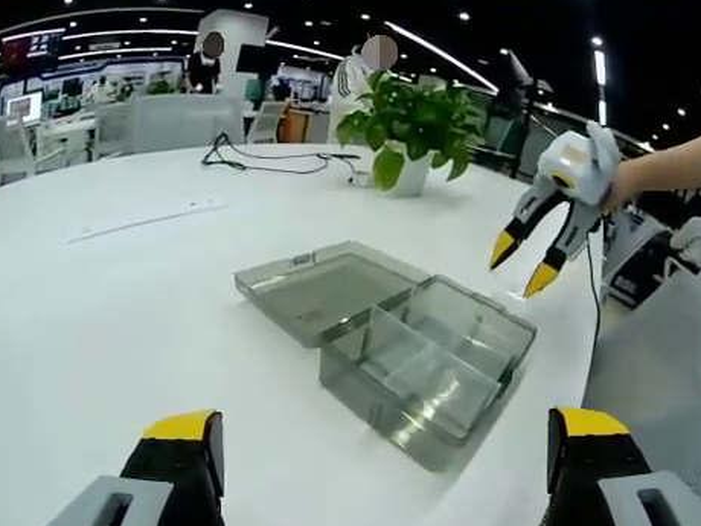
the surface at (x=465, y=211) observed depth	757 mm
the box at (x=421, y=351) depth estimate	218 mm
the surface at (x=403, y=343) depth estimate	230 mm
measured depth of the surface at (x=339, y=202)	628 mm
